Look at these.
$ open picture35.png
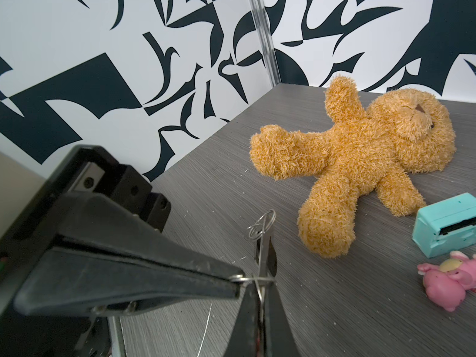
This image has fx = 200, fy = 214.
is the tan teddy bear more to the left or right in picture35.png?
right
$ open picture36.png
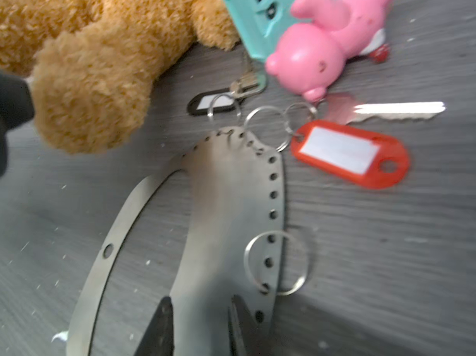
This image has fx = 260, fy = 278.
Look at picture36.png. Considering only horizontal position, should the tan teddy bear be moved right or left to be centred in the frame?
right
